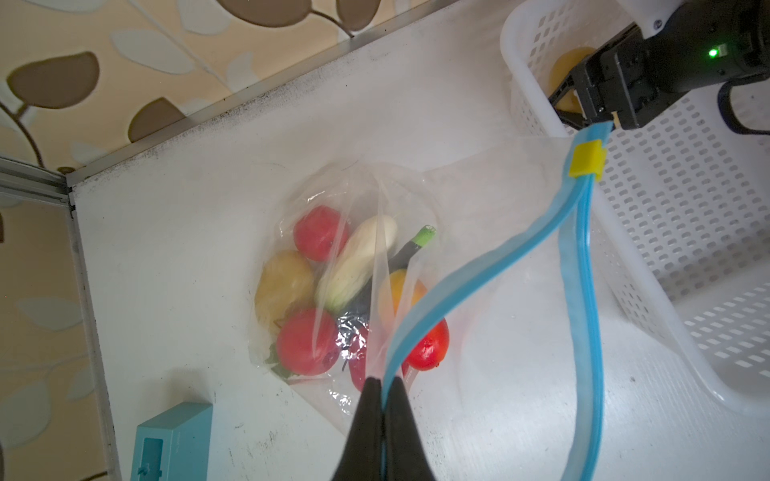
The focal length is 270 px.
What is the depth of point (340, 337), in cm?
27.2
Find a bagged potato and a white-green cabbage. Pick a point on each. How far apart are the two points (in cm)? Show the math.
Bagged potato: at (283, 287), depth ≈ 28.9 cm
White-green cabbage: at (357, 262), depth ≈ 27.8 cm
Difference in the image plane ≈ 8.5 cm
Depth difference = 28.9 - 27.8 = 1.1 cm
Straight-line distance = sqrt(difference in the image plane^2 + depth difference^2) = sqrt(8.5^2 + 1.1^2) = 8.6 cm
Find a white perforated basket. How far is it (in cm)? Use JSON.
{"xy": [666, 208], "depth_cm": 29.8}
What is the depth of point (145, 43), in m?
0.307
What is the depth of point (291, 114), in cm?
37.4
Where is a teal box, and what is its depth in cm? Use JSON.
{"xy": [175, 441], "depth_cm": 28.2}
